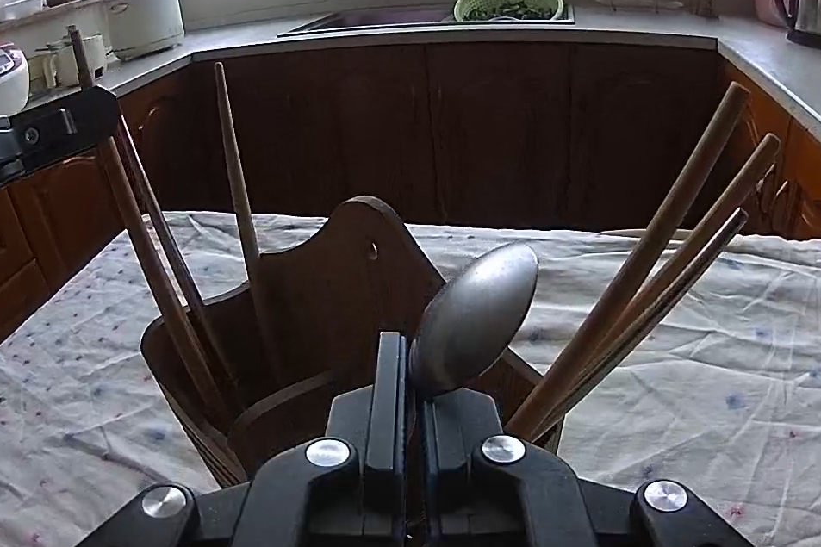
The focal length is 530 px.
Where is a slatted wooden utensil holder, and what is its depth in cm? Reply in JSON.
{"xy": [361, 277], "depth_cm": 17.4}
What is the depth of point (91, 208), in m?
1.132
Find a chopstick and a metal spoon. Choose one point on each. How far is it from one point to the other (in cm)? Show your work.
Chopstick: at (610, 308), depth ~ 10.7 cm
Metal spoon: at (471, 320), depth ~ 10.2 cm
Difference across the image ~ 3.1 cm
Depth difference = 10.7 - 10.2 = 0.5 cm
Total distance = sqrt(difference across the image**2 + depth difference**2) = sqrt(3.1**2 + 0.5**2) = 3.1 cm
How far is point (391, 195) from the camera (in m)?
1.492
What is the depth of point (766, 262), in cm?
38.4
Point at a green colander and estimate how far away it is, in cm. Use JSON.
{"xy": [529, 1], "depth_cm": 140.5}
